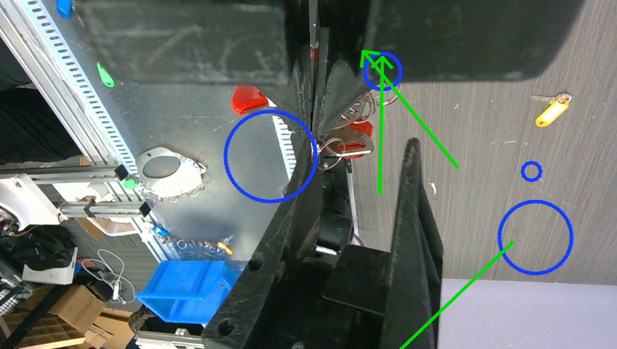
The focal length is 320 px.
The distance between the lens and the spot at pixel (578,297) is 68.9 centimetres.
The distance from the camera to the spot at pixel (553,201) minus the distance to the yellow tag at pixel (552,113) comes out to 9.8 centimetres.
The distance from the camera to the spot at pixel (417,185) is 15.0 centimetres.
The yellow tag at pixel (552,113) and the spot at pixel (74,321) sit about 336.7 centimetres from each other.
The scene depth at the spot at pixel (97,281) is 271.9 centimetres.
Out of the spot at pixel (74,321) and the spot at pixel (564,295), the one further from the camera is the spot at pixel (74,321).
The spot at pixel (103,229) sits 163.6 centimetres from the camera.
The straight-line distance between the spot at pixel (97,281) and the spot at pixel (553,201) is 327.1 centimetres.
